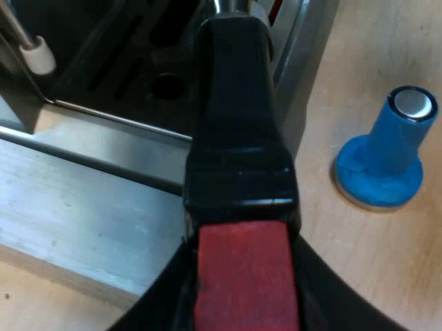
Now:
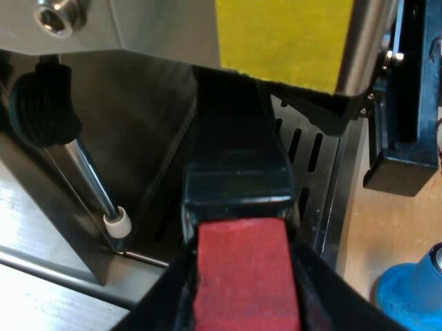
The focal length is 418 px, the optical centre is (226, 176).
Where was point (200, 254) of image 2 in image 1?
moved
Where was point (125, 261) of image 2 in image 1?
[55, 109]
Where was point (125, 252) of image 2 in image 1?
[55, 101]
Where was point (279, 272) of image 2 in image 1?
moved
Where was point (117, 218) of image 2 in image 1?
[35, 48]
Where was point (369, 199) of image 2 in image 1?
[341, 77]
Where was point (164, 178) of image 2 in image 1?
[106, 33]
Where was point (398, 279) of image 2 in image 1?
[360, 145]
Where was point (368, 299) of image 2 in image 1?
[328, 171]
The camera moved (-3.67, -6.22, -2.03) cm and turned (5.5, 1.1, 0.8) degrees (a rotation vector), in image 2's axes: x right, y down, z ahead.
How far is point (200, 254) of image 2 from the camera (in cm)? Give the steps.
Match in image 1: it moved, so can't triangulate
Estimated depth: about 8.5 cm
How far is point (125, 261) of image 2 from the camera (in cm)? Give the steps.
Match in image 1: (55, 109)
Lens distortion: small
Without the rotation = (55, 109) rotated by (-5.5, -1.1, -0.8) degrees = (47, 152)
Disparity in y = 152 - 261 = -109 px
Pixels from centre = 152 - 176 = -24 px
Depth = (focal length * move down - pixels from centre * move ahead) / disparity = (418 * (-6.22) - (-24) * (-2.03)) / (-109) = (-2599.96 - 48.72) / (-109) = -2648.68 / (-109) = 24.3 cm
